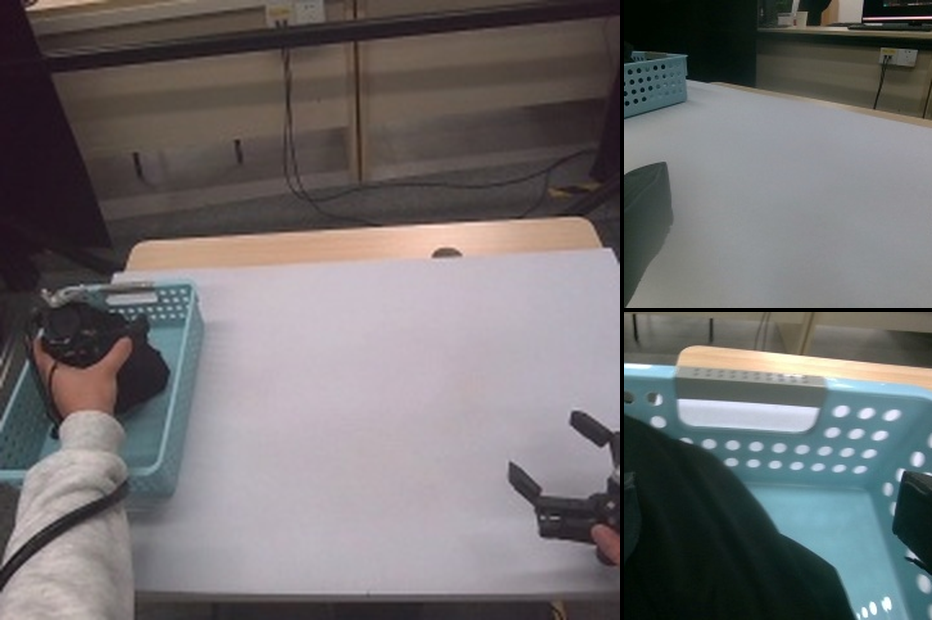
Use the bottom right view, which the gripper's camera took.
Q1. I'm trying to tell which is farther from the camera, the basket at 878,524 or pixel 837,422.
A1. The basket at 878,524

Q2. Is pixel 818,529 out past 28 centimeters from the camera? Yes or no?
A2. No

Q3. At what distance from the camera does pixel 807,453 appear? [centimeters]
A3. About 18.3 centimeters

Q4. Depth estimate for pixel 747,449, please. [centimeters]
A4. About 17.6 centimeters

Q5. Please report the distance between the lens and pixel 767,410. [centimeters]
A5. About 25.6 centimeters

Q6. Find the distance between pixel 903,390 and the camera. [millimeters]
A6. About 160 millimeters

